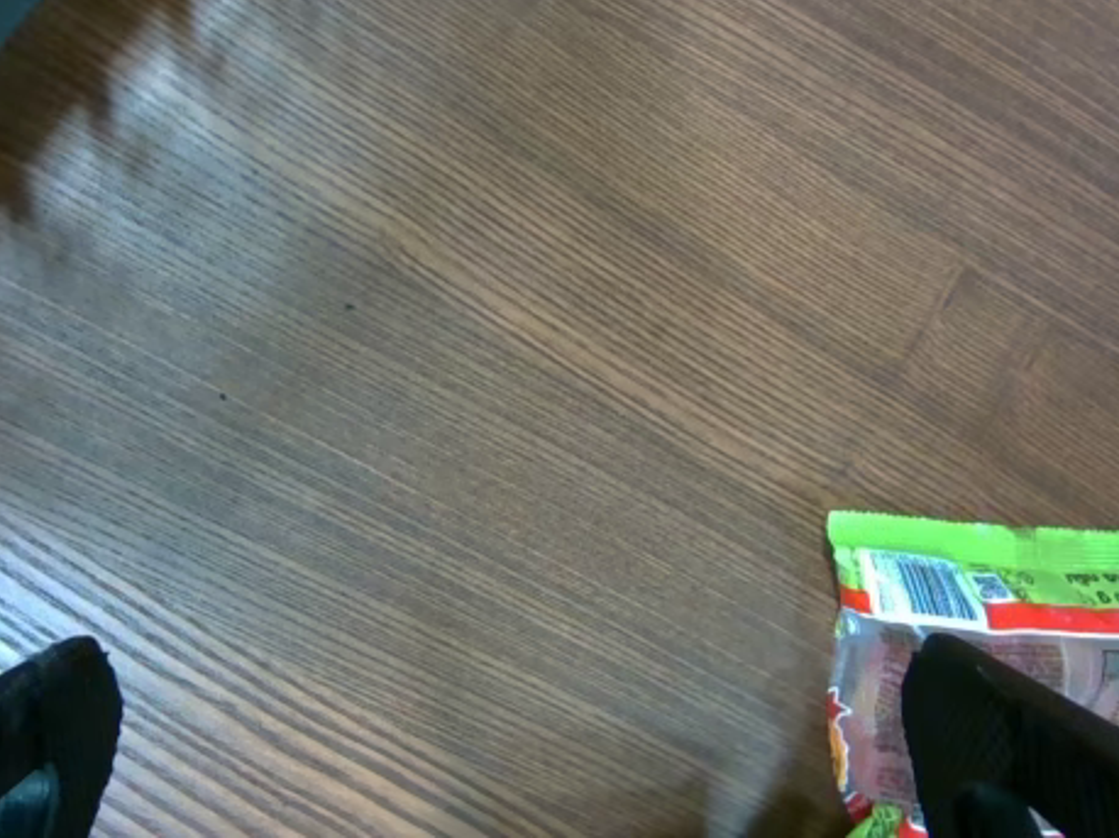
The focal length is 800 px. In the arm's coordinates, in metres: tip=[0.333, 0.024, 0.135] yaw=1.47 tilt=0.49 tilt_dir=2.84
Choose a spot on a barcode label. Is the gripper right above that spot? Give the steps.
Barcode label: pixel (917, 585)
Going straight down, the gripper lands at: (460, 523)
Error right in the image ≈ 0.148 m
Error up in the image ≈ -0.020 m
Image right, in the arm's axes = (cos(yaw), sin(yaw)) = (cos(1.47), sin(1.47)) = (0.101, 0.995)
Image up, in the arm's axes = (-sin(yaw), cos(yaw)) = (-0.995, 0.101)
Move = error right * image right + error up * image up = 0.148 * (0.101, 0.995) + (-0.020) * (-0.995, 0.101) = (0.035, 0.145) m
Target = tip + move = (0.333, 0.024) + (0.035, 0.145) = (0.368, 0.169) m
Length of the move = sqrt(0.035^2 + 0.145^2) = 0.149 m
Lined up (within 0.02 m)? 0.149 >= 0.02, so no
